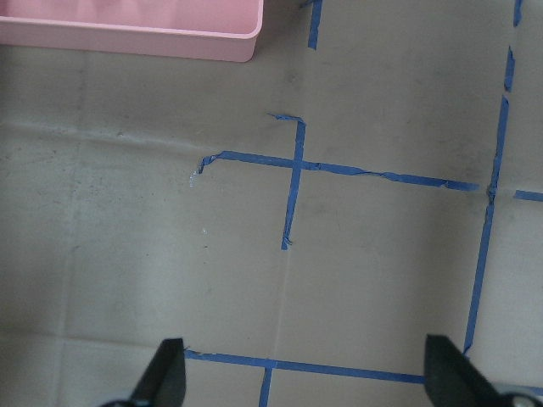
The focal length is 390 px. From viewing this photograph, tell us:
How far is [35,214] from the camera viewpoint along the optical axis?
1.487 feet

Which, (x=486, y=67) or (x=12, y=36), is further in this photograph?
(x=486, y=67)

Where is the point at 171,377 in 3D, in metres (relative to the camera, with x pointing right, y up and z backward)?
(-0.033, -0.057, -0.129)

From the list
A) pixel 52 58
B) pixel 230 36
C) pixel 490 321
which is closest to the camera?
pixel 230 36

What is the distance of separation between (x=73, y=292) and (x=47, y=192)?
0.396ft

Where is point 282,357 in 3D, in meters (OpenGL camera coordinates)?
(0.012, -0.185, -0.475)

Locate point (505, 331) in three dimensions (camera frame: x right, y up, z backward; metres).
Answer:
(0.286, -0.157, -0.484)

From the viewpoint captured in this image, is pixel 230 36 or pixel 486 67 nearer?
pixel 230 36

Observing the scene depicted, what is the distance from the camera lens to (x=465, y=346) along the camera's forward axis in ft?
1.588

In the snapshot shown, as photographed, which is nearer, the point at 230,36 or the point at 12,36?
the point at 230,36

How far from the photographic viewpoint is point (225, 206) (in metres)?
0.462

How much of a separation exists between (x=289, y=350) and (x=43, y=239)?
31.6cm

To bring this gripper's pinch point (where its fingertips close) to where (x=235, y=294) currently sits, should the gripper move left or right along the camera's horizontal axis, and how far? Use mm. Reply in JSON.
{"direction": "left", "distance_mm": 57}

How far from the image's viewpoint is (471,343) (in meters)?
0.484

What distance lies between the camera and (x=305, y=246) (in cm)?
46.8

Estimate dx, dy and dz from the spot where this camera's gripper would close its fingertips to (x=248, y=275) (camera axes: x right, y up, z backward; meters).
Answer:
(-0.042, -0.028, -0.308)

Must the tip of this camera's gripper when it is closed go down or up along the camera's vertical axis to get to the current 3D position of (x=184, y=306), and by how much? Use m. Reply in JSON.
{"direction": "down", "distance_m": 0.064}

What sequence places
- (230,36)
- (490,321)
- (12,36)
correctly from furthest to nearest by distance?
(490,321)
(12,36)
(230,36)

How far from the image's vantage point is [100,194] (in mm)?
455

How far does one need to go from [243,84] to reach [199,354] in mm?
322

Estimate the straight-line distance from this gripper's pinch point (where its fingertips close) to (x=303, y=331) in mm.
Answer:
329

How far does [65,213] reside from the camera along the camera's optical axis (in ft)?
1.492

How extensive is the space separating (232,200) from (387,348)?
0.849 ft

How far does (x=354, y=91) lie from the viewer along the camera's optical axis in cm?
46.0

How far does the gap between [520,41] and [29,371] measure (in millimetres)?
701

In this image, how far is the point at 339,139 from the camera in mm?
463

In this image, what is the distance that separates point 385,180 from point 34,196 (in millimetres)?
408
